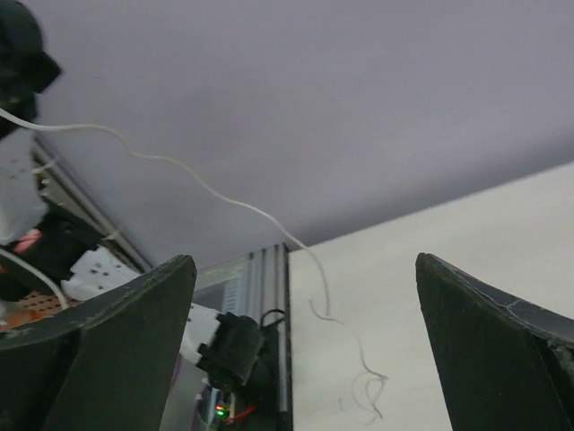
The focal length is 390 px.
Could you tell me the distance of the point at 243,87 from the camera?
63.9cm

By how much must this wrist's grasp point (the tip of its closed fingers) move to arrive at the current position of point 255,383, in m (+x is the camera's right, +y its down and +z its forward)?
(-0.050, 0.221, 0.400)

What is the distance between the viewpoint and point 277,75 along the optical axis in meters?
0.628

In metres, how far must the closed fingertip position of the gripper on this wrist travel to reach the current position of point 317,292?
0.563

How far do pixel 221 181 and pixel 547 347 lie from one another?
2.327 ft

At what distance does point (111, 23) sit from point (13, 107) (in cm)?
33.0

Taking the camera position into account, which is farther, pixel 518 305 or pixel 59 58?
pixel 59 58

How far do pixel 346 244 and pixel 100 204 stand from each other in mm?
489

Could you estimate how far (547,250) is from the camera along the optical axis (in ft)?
1.864

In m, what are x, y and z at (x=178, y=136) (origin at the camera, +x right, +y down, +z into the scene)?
(-0.190, -0.139, 0.691)

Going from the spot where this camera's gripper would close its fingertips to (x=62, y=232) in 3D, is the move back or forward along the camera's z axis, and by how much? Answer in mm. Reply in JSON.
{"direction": "forward", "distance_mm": 343}

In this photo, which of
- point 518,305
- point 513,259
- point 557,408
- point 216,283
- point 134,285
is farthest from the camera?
point 216,283

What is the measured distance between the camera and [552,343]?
0.065 m

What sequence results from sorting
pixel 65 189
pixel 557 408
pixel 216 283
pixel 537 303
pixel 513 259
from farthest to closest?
pixel 216 283 > pixel 65 189 > pixel 513 259 > pixel 537 303 > pixel 557 408

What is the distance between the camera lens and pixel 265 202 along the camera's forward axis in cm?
77.8

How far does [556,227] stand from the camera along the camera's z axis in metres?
0.591

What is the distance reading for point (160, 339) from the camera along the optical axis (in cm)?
11.6

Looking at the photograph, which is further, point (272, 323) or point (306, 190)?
point (306, 190)

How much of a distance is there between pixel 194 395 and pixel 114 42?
1.856 ft

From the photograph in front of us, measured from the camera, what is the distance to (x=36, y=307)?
0.869m

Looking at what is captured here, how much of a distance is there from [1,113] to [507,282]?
2.055 ft

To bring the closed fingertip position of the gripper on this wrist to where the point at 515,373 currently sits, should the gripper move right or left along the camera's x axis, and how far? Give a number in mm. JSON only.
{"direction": "right", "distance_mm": 40}

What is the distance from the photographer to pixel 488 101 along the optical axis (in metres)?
0.651

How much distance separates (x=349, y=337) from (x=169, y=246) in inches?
17.56

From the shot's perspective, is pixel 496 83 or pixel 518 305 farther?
pixel 496 83

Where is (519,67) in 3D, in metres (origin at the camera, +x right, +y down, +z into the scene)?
(0.384, -0.243, 0.616)

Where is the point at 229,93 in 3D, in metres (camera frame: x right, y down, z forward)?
(-0.095, -0.201, 0.646)
